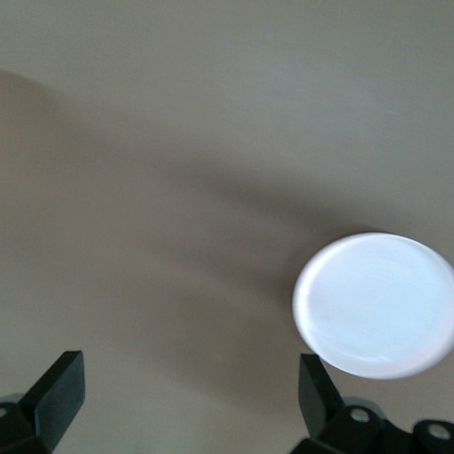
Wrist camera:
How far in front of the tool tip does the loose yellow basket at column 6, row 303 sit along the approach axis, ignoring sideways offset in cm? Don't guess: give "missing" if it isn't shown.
missing
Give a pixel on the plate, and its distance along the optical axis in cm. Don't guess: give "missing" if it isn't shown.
column 380, row 305, 44.3 centimetres
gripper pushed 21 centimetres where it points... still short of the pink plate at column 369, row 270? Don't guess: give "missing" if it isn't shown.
missing
